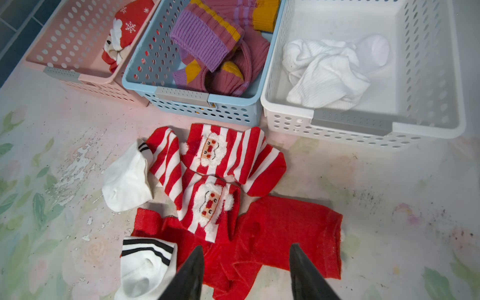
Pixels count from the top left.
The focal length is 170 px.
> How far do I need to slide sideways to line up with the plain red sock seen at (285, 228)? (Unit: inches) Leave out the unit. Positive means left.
-2.3
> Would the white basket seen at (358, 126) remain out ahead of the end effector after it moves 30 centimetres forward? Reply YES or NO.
NO
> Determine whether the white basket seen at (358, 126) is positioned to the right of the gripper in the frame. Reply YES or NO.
YES
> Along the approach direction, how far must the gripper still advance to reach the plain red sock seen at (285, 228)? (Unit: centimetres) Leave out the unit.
10.1
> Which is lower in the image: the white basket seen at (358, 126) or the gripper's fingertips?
the gripper's fingertips
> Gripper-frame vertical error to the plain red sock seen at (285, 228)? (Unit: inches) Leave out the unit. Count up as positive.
-3.8
